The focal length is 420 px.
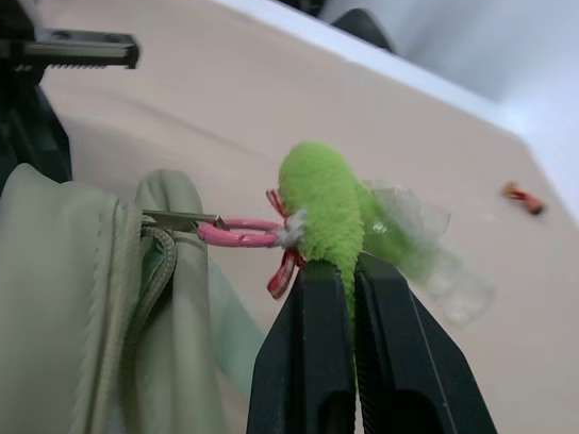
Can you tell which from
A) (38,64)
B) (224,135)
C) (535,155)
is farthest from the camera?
(535,155)

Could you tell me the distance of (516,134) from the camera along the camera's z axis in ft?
2.664

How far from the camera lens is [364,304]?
7.6 cm

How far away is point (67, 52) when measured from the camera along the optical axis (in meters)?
0.163

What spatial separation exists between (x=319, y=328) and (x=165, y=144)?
324 mm

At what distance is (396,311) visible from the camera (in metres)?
0.072

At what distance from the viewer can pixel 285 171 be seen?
11.7cm

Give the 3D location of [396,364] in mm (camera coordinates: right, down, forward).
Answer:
(16, 22, 63)

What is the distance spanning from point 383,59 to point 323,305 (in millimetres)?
787

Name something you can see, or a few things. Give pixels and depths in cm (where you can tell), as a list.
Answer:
- keychain (328, 205): 10.0 cm
- pink ring (241, 237)

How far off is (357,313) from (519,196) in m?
0.614

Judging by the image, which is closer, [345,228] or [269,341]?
[269,341]

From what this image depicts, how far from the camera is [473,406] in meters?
0.060

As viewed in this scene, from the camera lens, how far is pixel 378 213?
12.2cm

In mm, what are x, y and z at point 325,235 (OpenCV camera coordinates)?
(8, 4, 93)

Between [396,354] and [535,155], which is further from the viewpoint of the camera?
[535,155]

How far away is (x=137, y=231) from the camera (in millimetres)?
121
